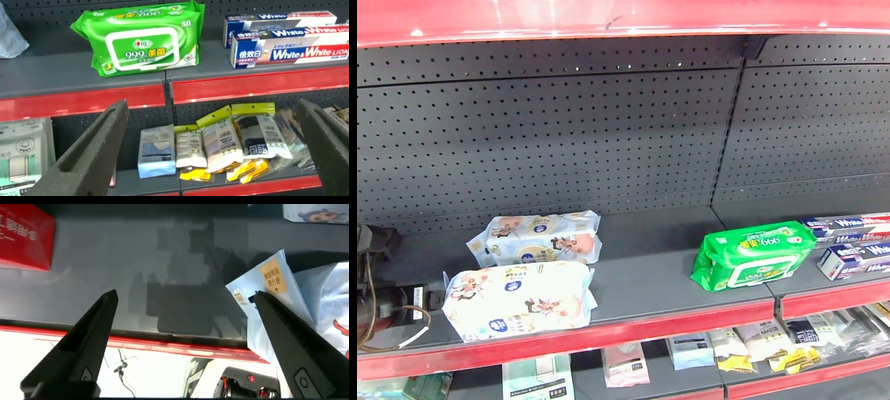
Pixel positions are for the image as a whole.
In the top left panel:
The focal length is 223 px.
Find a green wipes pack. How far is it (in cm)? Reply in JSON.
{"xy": [143, 36], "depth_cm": 36.9}
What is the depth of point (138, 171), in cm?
77.6
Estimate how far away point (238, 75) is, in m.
0.434
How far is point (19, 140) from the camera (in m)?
0.714
